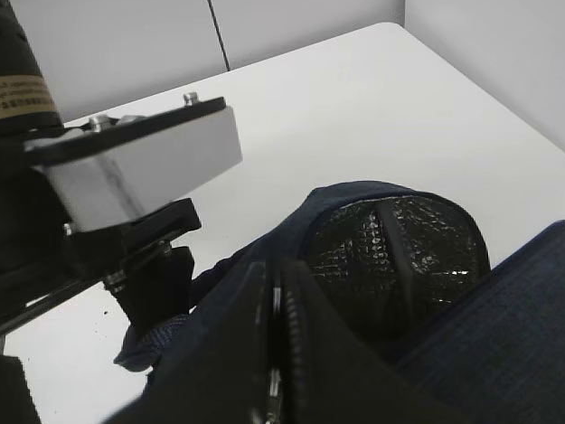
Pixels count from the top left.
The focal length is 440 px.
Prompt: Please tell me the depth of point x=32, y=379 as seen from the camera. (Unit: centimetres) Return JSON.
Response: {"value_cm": 41.3}

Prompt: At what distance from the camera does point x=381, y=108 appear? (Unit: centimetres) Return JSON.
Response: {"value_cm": 59.8}

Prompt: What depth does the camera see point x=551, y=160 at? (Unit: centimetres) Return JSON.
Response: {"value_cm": 48.5}

